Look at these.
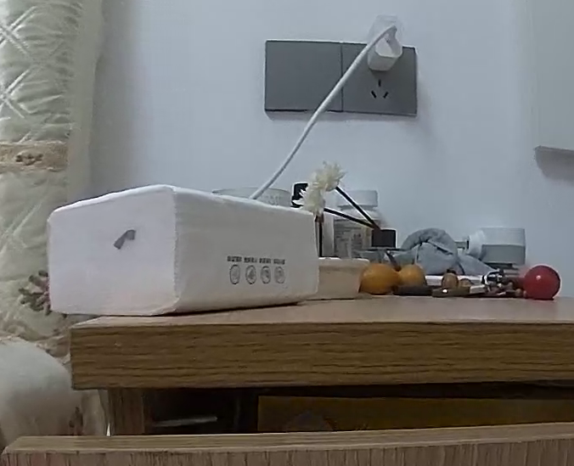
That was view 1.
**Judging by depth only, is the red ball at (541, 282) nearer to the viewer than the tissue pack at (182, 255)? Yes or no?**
no

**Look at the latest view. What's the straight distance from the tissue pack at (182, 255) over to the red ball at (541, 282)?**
about 33.8 cm

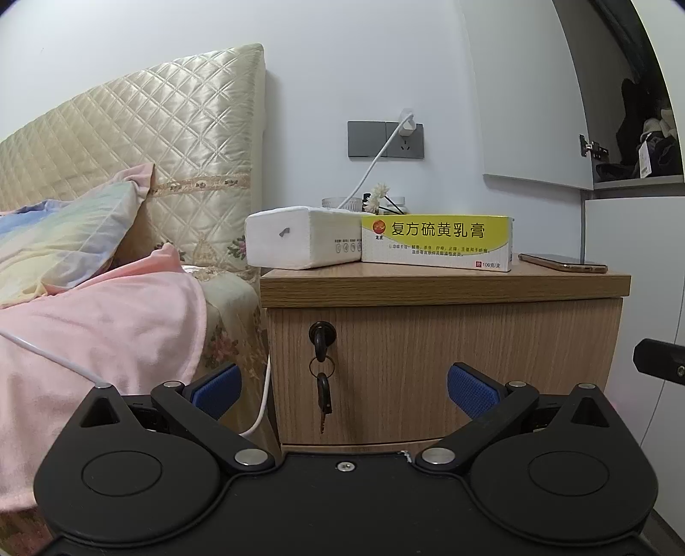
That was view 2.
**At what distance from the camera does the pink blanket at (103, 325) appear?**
about 19.8 cm

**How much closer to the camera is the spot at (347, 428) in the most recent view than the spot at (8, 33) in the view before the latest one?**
28.4 cm

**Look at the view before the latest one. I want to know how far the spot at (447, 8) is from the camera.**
about 72.1 cm

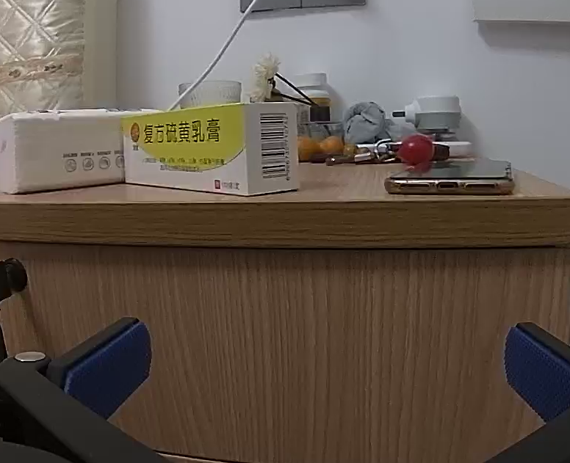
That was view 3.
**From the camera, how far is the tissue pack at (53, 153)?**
about 37.3 cm

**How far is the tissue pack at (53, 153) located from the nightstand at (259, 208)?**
about 18.5 cm

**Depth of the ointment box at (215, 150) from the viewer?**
about 31.4 cm

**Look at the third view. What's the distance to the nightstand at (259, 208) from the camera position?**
about 28.3 cm

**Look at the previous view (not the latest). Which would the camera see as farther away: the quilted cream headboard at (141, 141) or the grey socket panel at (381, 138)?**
the grey socket panel

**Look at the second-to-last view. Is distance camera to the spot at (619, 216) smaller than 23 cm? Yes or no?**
no

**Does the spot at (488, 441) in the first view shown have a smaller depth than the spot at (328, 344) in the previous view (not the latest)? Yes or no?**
yes

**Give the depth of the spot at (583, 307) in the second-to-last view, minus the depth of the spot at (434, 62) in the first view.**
-44.5 cm

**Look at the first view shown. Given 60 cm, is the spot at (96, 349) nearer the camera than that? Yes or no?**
yes

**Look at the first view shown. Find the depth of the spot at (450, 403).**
about 24.5 cm

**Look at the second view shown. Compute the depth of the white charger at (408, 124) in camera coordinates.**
about 60.2 cm

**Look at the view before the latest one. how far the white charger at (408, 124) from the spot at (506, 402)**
about 64.6 cm

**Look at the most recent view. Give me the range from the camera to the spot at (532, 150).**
about 66.0 cm

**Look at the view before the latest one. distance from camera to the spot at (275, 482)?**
about 5.2 cm

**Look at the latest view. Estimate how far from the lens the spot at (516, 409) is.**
about 28.2 cm

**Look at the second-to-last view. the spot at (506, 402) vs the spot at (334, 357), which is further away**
the spot at (334, 357)

